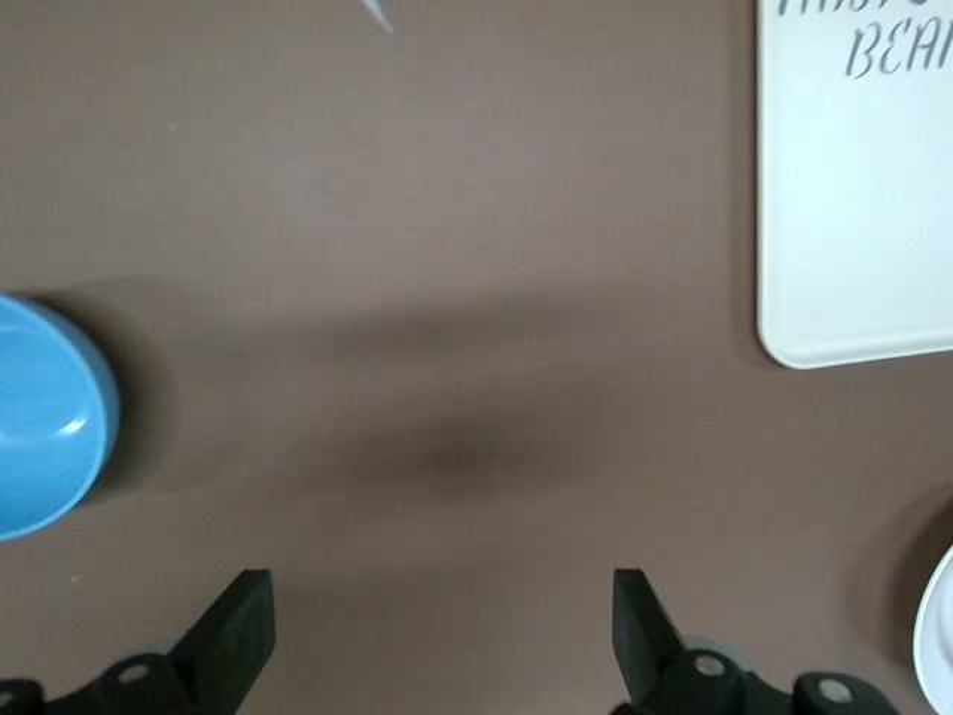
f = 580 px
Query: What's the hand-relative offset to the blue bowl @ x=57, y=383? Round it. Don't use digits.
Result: Left twenty-three centimetres; up four centimetres; forward seventeen centimetres
